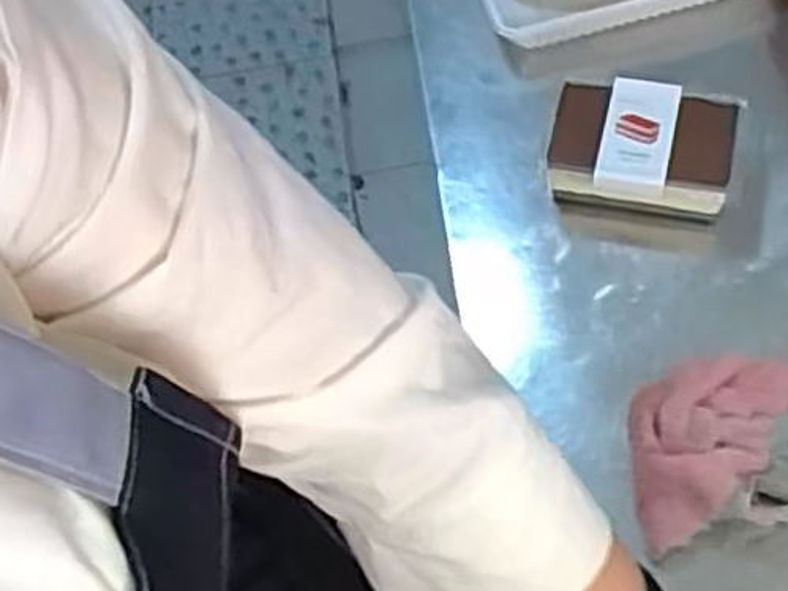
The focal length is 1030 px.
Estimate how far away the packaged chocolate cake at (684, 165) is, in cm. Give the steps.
Endpoints: (550, 132), (734, 159)
Real size ≈ 11.2 cm
Apparent size = √((734 − 550)² + (159 − 132)²) = 186 px
Depth = focal length × real size ÷ apparent size = 1030 × 11.2 ÷ 186 = 62.0 cm
